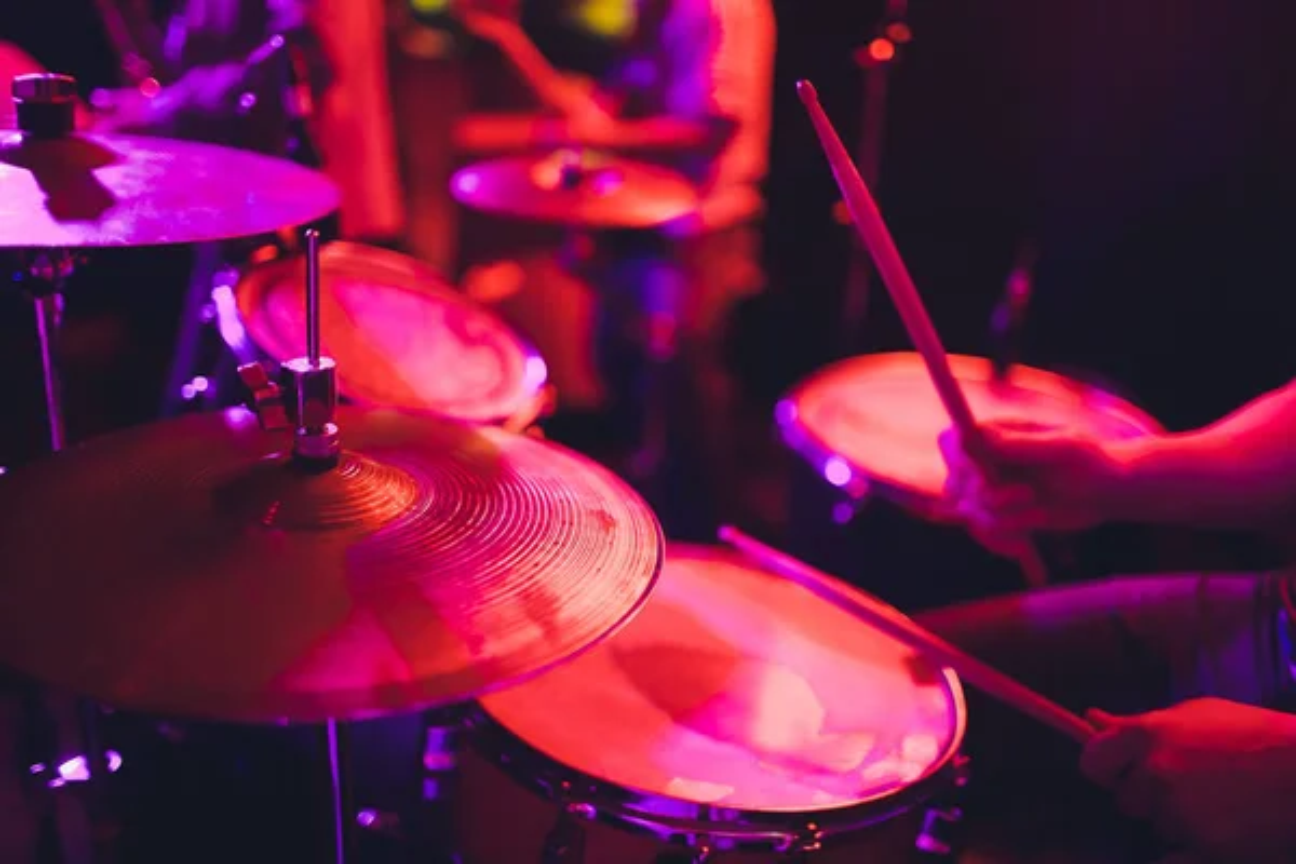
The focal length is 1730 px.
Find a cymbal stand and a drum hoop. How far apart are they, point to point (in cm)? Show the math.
Cymbal stand: at (48, 316), depth: about 132.5 cm
Drum hoop: at (709, 815), depth: about 106.7 cm
Offset across the image: about 59.3 cm
Depth offset = 132.5 - 106.7 = 25.8 cm
Total distance = sqrt(offset across the image^2 + depth offset^2) = sqrt(59.3^2 + 25.8^2) = 64.7 cm
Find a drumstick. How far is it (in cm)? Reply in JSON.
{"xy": [906, 297], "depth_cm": 117.4}
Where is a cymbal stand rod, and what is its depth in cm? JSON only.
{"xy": [312, 381], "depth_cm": 103.5}
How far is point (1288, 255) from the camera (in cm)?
220.9
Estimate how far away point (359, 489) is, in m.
1.05
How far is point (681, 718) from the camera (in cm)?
119.2
